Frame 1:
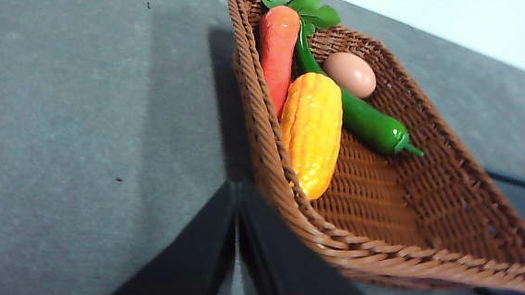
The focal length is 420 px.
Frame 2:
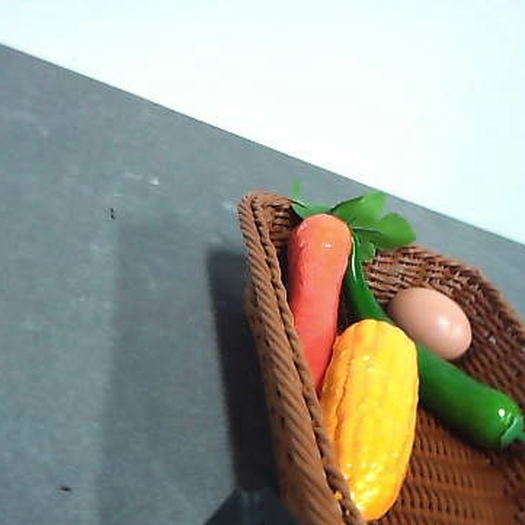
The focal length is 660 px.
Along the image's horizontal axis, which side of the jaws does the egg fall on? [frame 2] right
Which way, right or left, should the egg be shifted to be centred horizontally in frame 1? left
